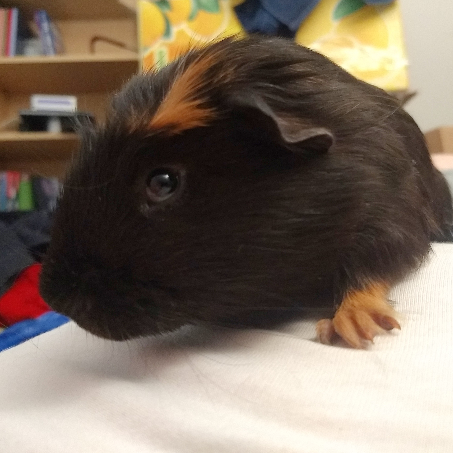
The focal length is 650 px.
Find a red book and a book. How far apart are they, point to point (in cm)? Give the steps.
Red book: pixel (8, 30), depth: about 309.2 cm
Book: pixel (12, 31), depth: about 308.6 cm
Difference across the image: about 2.4 cm
Depth difference = 309.2 - 308.6 = 0.6 cm
Total distance = sqrt(difference across the image^2 + depth difference^2) = sqrt(2.4^2 + 0.6^2) = 2.5 cm
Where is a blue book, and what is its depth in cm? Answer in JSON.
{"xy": [48, 33], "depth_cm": 310.5}
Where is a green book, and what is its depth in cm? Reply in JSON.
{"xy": [26, 194], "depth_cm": 310.8}
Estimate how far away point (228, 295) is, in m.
1.546
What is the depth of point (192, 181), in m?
1.540
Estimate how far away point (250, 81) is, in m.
1.575
